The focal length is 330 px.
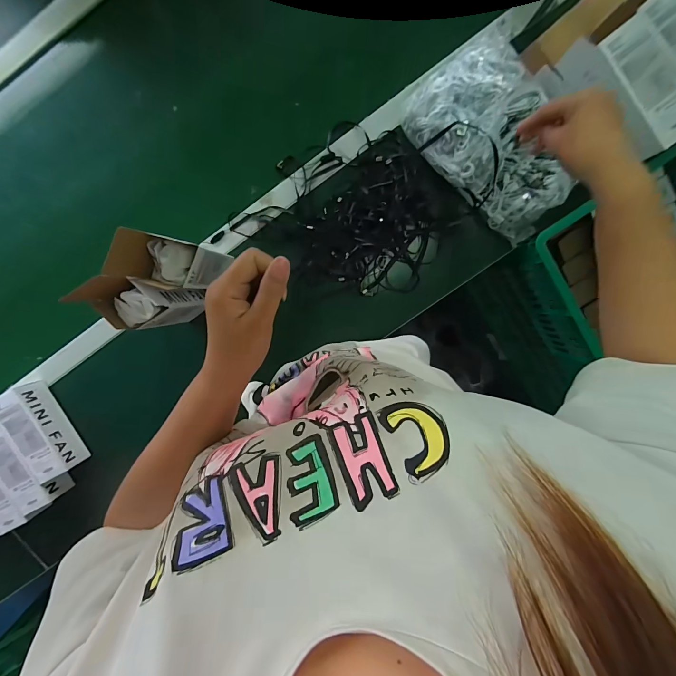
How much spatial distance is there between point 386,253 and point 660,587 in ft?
1.748

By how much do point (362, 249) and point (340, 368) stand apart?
0.336m

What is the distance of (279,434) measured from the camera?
0.762 feet

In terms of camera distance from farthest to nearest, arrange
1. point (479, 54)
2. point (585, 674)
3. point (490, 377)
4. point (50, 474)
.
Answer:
point (490, 377)
point (50, 474)
point (479, 54)
point (585, 674)

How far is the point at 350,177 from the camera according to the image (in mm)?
569

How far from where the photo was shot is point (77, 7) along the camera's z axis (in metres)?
0.539

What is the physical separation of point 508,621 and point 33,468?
801 mm

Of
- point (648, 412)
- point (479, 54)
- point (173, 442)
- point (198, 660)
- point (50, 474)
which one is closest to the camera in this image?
point (198, 660)

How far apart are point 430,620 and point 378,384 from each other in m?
0.136

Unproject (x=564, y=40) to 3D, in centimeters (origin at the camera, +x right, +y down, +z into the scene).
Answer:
(34.2, -44.9, 49.3)

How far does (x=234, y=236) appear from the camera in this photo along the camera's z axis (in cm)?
59.5

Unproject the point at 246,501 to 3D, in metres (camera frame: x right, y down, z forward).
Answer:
(-0.057, 0.103, 0.206)

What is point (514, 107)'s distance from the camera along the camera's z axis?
0.497 m

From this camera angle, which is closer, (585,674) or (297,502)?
(585,674)

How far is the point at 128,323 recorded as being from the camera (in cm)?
44.2

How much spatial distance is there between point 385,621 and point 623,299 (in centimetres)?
37.2

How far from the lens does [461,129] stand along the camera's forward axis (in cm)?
50.4

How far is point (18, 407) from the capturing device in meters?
0.590

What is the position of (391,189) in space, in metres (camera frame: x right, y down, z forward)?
(0.094, -0.260, 0.572)

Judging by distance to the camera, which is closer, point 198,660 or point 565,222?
point 198,660

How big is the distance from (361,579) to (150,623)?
11.4 centimetres

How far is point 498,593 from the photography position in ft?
0.469
